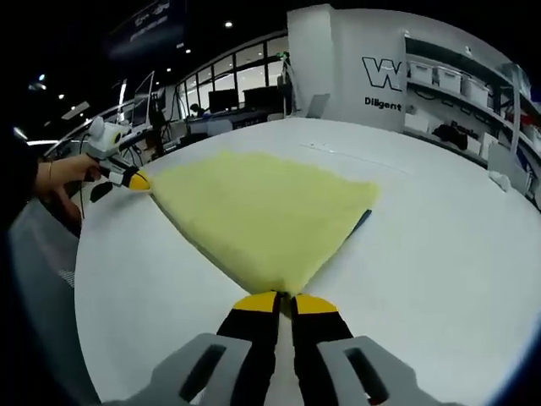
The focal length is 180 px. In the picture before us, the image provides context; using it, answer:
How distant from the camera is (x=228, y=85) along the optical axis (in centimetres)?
355.1

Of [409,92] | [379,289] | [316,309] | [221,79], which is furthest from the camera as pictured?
[221,79]

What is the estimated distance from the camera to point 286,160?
343mm

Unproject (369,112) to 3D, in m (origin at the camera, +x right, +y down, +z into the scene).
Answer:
(1.233, -1.383, 1.956)

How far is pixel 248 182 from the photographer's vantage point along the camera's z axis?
0.26 metres

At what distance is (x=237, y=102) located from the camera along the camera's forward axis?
260.8cm

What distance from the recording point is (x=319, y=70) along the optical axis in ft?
5.86

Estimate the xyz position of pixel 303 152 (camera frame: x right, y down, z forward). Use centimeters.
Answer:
(5.4, -13.8, 39.6)

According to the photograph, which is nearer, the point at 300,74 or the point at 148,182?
the point at 148,182

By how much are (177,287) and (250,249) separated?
0.08 metres

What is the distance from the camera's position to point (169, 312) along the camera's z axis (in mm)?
107

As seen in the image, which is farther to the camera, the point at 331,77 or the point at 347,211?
the point at 331,77

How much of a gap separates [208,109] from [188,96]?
3856 mm

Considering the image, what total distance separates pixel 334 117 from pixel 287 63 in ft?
3.54

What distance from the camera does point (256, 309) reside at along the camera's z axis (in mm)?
87

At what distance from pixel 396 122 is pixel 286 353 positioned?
8.653ft

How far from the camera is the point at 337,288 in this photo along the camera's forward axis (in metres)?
0.12

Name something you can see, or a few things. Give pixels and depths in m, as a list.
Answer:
- thin dark strip (361, 221): 0.186 m
